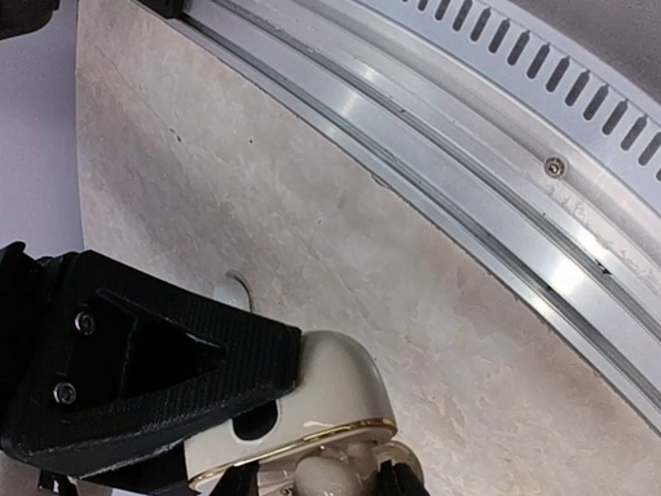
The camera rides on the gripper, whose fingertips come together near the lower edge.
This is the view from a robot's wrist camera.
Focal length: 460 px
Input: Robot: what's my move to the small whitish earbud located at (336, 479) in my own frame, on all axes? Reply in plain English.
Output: Estimate: 0.004 metres to the right, 0.007 metres up and 0.004 metres back.
